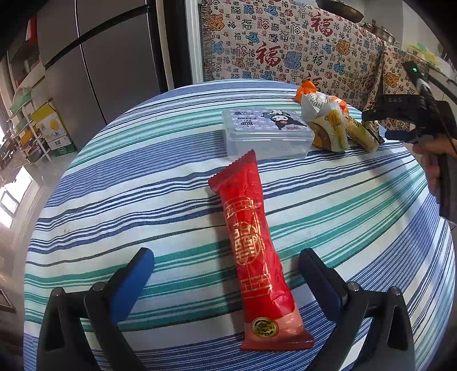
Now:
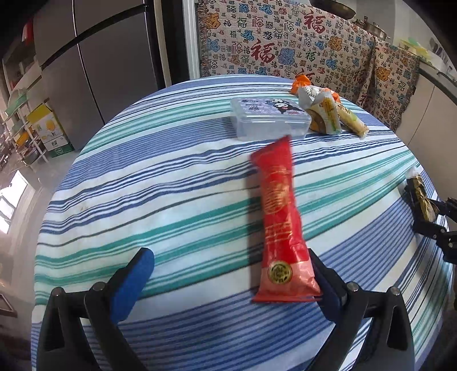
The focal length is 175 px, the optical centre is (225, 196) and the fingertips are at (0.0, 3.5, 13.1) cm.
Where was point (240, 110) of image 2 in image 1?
[230, 125]
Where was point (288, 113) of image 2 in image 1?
[287, 129]
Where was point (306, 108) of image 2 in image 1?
[309, 121]
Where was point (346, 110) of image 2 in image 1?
[354, 123]
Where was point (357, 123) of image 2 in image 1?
[366, 137]
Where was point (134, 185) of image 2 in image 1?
[113, 210]
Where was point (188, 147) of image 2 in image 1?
[172, 167]
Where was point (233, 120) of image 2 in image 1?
[225, 135]
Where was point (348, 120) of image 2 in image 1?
[356, 134]
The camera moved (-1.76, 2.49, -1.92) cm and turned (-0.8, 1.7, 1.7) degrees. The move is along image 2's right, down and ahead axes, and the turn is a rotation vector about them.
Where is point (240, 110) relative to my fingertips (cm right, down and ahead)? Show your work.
Match in image 1: (230, 125)
Lens distortion: too large to triangulate
Depth by eye: about 17.0 cm
Right of the camera: about 1.6 cm
Down from the camera: about -9.2 cm
From the fingertips = (right, down, depth) - fingertips = (1.6, -9.2, 17.0) - (0.0, 3.5, 13.1) = (1.6, -12.7, 3.9) cm
Between the fingers? no
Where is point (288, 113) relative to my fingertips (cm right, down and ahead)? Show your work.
Match in image 1: (287, 129)
Lens distortion: too large to triangulate
Depth by eye: about 17.0 cm
Right of the camera: about 7.1 cm
Down from the camera: about -9.3 cm
From the fingertips = (right, down, depth) - fingertips = (7.1, -9.3, 17.0) - (0.0, 3.5, 13.1) = (7.1, -12.8, 3.9) cm
Between the fingers? no
